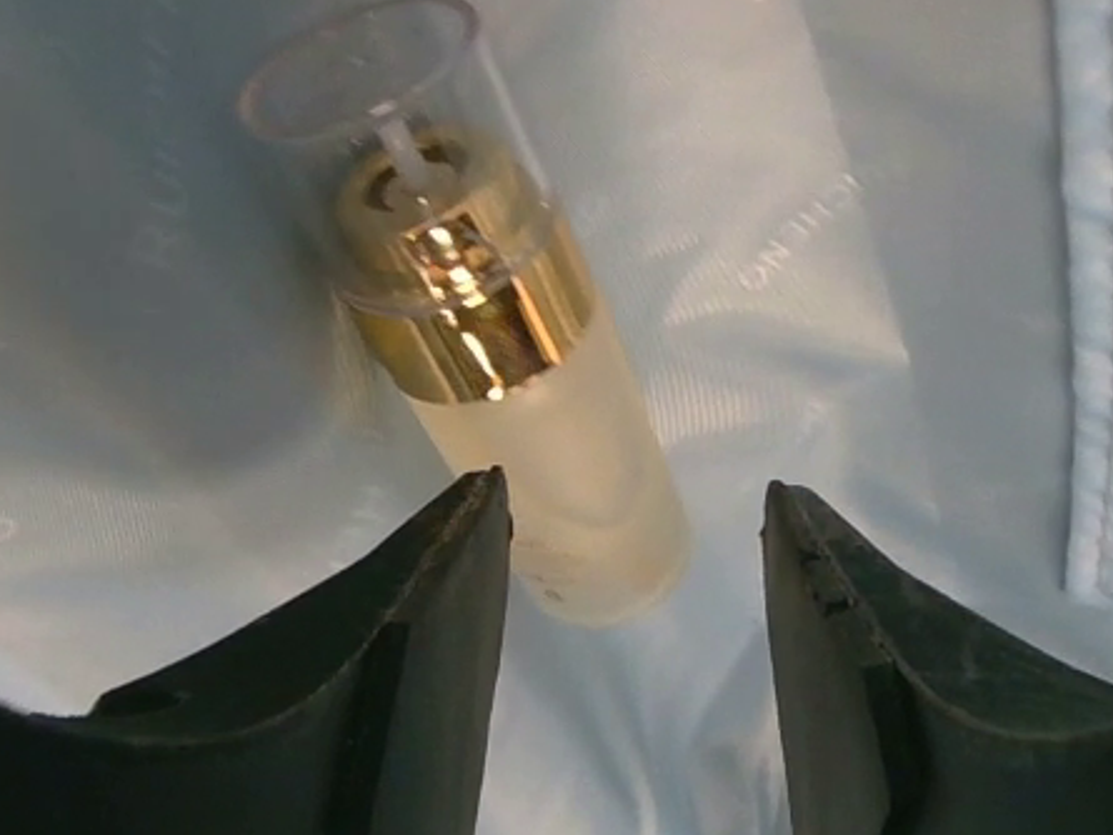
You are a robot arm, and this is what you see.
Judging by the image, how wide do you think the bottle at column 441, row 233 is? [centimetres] 3.4 centimetres
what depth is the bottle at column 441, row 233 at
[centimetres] 14.7 centimetres
